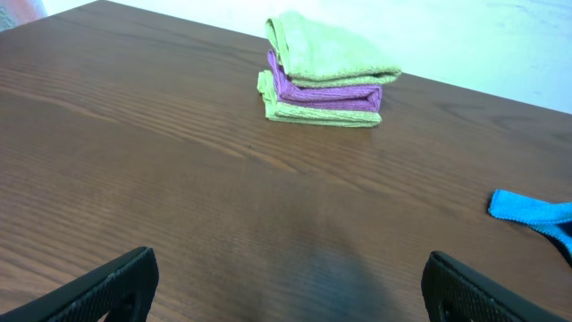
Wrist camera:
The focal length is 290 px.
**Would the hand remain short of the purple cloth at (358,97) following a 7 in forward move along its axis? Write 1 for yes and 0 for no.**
1

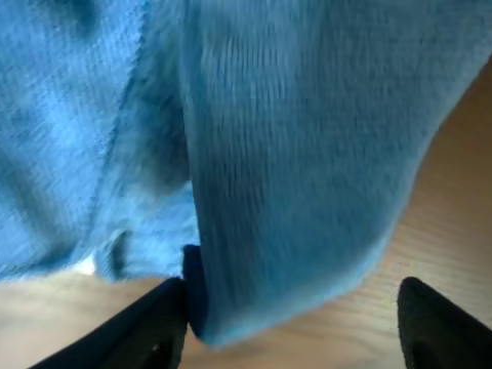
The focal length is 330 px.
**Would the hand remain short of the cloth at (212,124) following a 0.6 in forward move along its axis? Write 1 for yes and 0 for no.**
1

